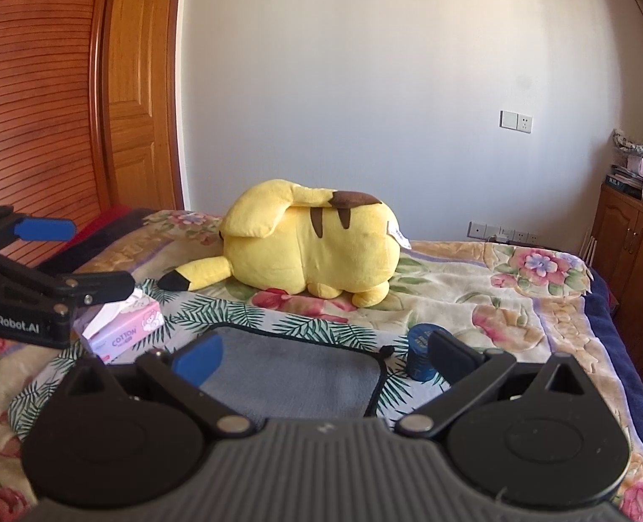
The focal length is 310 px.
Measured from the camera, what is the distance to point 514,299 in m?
0.61

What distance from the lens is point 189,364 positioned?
0.324ft

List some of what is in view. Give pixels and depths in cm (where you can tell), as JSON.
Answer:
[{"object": "dark blue cup", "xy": [420, 356]}, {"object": "big yellow plush toy", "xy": [313, 253], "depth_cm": 61.4}, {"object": "pink tissue box", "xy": [123, 329], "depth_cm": 42.1}]

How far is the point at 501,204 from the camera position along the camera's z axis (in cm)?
136.0

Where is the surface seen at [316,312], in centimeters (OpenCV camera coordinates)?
(-1.0, 9.9, 58.9)

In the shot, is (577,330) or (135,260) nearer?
(577,330)

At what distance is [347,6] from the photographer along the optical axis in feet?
3.79

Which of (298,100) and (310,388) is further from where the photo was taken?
(298,100)

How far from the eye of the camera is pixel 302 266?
624 millimetres

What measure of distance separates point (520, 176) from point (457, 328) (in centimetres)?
115.7

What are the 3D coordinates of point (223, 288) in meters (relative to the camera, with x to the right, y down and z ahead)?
(-0.208, 0.058, 0.635)

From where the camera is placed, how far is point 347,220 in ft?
1.95

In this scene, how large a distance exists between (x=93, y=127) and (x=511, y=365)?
1.07 m

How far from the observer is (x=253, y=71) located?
1438mm

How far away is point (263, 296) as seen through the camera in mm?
629

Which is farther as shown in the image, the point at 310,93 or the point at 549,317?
the point at 310,93

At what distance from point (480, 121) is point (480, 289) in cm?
100.2

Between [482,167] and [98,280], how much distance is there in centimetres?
155.9
